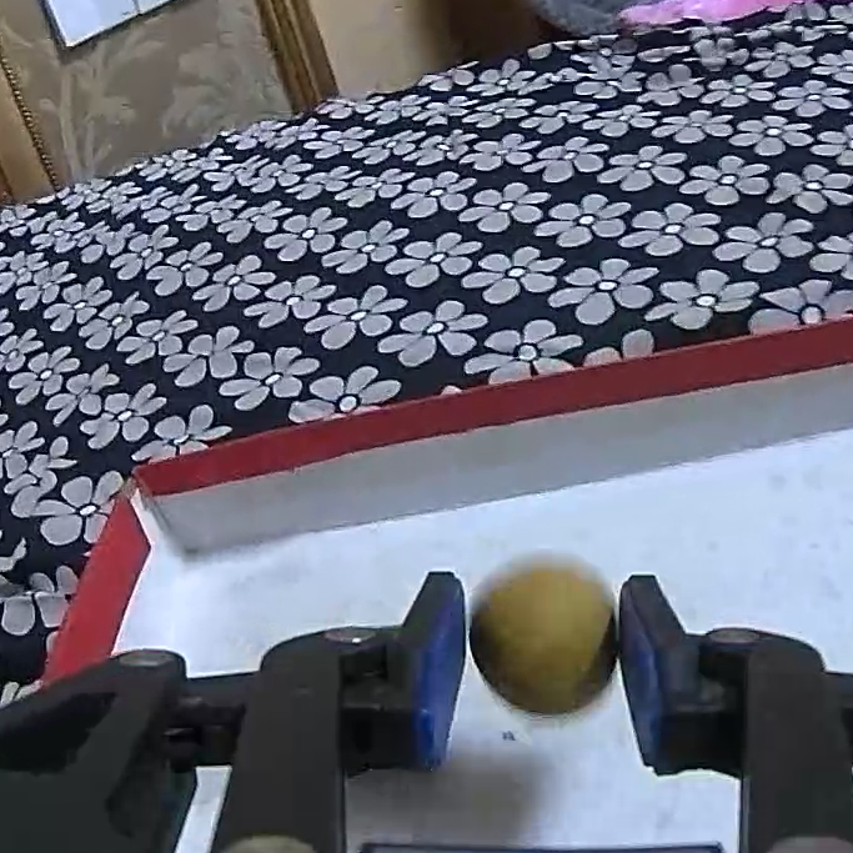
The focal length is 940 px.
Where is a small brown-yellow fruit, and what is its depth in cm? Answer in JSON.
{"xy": [541, 633], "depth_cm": 13.6}
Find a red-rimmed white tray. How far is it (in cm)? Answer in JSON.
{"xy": [824, 481], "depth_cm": 22.9}
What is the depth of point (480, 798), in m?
0.184
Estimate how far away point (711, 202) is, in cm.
36.4
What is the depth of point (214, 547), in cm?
24.8
